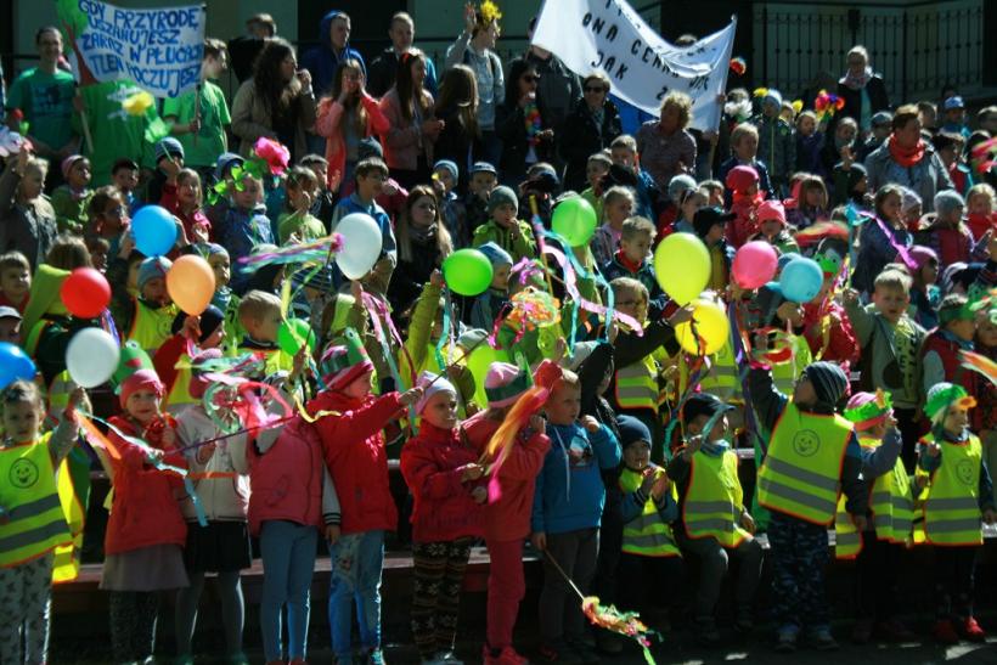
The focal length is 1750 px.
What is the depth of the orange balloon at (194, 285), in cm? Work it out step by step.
Endpoints: (192, 254), (192, 316)
Physical span ≈ 29.3 cm
Span in the image = 316 - 254 = 62 px
Depth = focal length · physical span / span in the image = 1750 · 29.3 / 62 = 827.0 cm
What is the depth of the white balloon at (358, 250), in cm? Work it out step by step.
Endpoints: (357, 213), (357, 280)
Physical span ≈ 32.6 cm
Span in the image = 280 - 213 = 67 px
Depth = focal length · physical span / span in the image = 1750 · 32.6 / 67 = 851.5 cm
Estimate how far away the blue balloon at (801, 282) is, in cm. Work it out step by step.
Endpoints: (800, 256), (800, 303)
Physical span ≈ 25.9 cm
Span in the image = 303 - 256 = 47 px
Depth = focal length · physical span / span in the image = 1750 · 25.9 / 47 = 964.4 cm
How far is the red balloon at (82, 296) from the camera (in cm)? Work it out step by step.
Endpoints: (85, 267), (85, 319)
Physical span ≈ 24.2 cm
Span in the image = 319 - 267 = 52 px
Depth = focal length · physical span / span in the image = 1750 · 24.2 / 52 = 814.4 cm
